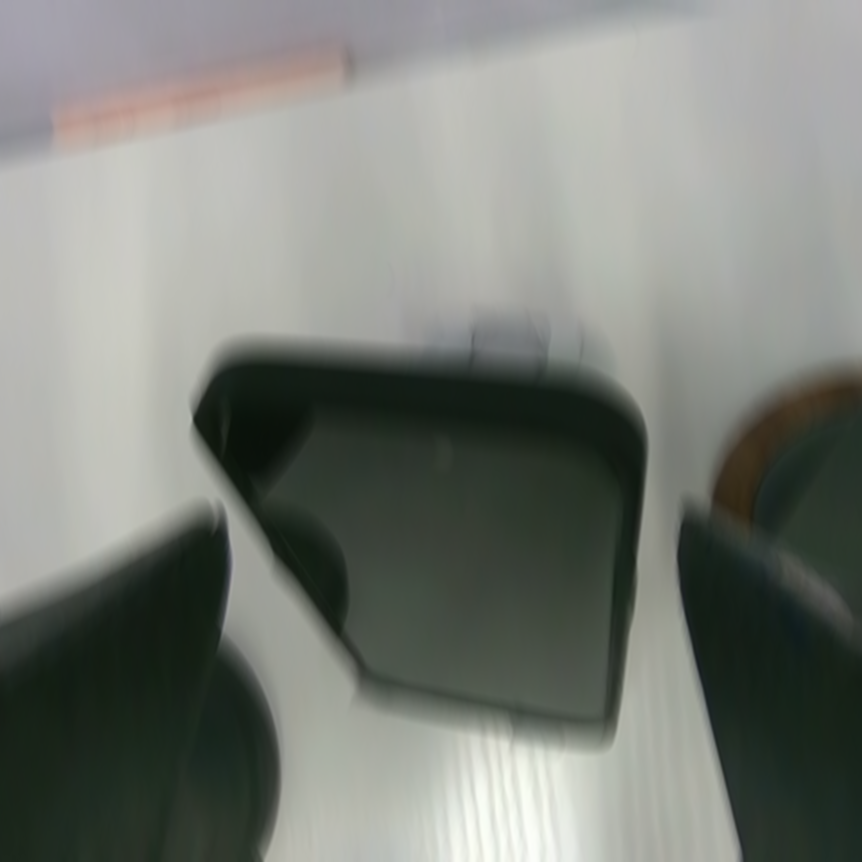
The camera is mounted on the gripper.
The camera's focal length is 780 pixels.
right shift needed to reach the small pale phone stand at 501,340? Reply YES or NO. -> YES
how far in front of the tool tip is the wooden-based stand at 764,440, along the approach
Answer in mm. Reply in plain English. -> That'd be 69 mm.
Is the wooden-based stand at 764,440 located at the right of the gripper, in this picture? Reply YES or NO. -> YES
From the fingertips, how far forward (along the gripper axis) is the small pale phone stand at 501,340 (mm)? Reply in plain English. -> 90 mm in the pointing direction.
